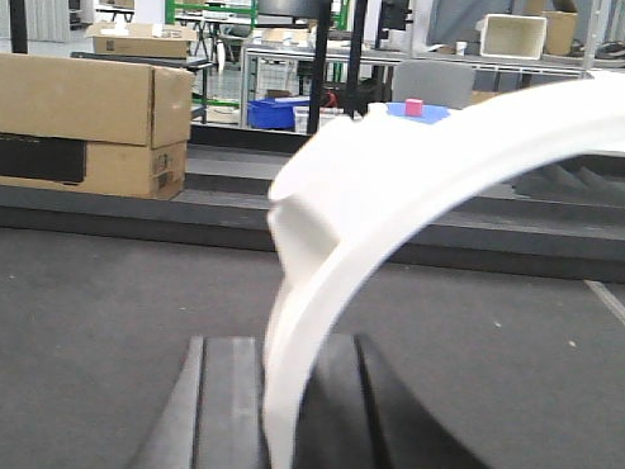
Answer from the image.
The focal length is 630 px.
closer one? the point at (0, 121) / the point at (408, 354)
the point at (408, 354)

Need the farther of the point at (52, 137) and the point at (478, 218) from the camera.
the point at (478, 218)

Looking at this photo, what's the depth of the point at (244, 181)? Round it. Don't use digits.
one hundred forty centimetres

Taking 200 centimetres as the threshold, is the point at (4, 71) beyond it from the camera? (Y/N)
N

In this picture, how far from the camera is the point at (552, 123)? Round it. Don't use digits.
eight centimetres

